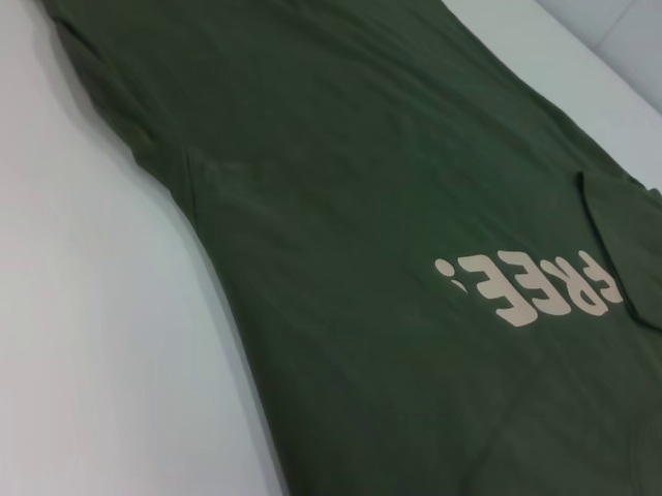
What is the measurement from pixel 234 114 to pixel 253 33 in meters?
0.127

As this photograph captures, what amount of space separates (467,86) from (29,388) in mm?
502

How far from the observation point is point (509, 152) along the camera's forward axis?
0.536m

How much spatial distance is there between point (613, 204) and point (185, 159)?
0.386 m

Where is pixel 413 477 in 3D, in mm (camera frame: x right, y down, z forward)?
(35, 89, 250)

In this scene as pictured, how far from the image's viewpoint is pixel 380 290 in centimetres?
32.4

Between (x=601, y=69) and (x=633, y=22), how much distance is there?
0.337ft

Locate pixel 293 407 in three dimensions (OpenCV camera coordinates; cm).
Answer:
(-1.2, 6.2, 25.0)

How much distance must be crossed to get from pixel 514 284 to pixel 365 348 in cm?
14.4

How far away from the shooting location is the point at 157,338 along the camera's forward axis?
246 mm

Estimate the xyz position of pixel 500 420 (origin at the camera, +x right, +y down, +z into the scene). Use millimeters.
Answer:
(82, 79, 297)

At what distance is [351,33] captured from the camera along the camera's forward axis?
1.873ft

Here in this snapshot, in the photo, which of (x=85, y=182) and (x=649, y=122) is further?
(x=649, y=122)

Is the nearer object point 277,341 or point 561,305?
point 277,341

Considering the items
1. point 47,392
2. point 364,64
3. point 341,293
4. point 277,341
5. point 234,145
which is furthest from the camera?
point 364,64

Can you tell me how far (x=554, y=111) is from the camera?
2.146 feet

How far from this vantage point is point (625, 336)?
0.408 meters

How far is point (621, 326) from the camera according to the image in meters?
0.416

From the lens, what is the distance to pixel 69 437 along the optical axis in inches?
8.05

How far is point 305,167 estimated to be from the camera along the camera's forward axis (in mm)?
377

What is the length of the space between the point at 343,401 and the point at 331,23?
1.335ft

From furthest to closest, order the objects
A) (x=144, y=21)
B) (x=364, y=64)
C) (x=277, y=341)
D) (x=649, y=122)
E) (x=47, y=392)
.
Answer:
(x=649, y=122) > (x=364, y=64) > (x=144, y=21) > (x=277, y=341) > (x=47, y=392)

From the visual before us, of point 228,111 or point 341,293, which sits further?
point 228,111
